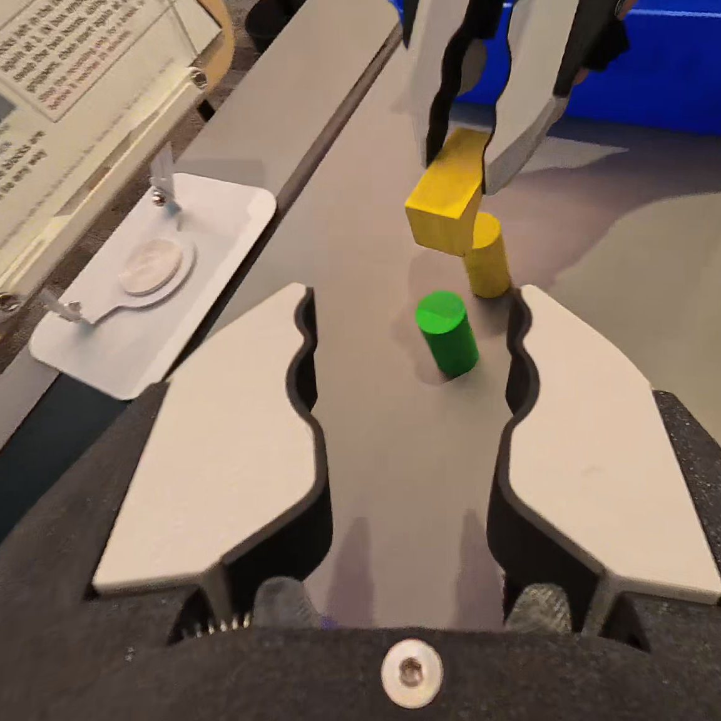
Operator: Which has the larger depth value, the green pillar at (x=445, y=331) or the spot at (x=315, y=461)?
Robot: the green pillar at (x=445, y=331)
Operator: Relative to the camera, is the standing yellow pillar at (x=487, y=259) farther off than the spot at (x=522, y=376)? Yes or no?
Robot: yes
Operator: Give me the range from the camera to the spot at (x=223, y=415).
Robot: 8.9 centimeters
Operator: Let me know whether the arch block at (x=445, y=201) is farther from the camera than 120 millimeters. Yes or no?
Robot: yes
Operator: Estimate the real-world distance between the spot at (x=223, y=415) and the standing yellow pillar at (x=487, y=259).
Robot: 26.5 centimeters
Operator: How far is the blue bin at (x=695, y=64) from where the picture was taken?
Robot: 30.3 centimeters
